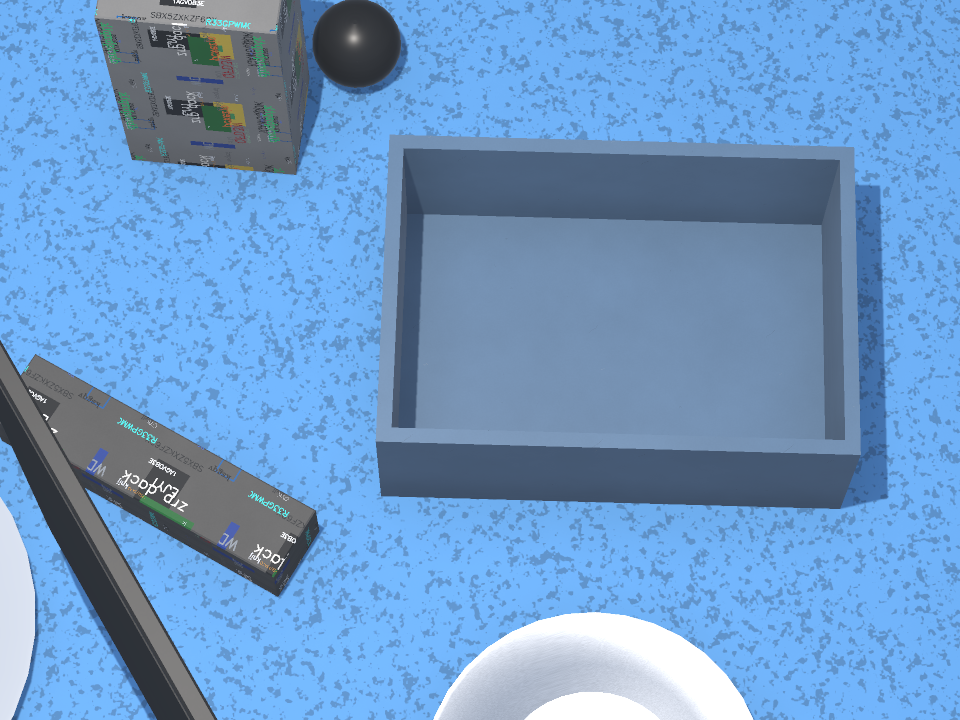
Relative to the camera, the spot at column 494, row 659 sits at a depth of 1.49 metres.
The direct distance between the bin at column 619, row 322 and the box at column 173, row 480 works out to 0.27 metres.
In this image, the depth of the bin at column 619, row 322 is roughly 1.58 metres.
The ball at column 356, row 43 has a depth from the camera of 1.59 metres.
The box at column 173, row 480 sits 1.51 metres from the camera.
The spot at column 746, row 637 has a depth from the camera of 1.52 metres.
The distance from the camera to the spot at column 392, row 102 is 1.63 metres.
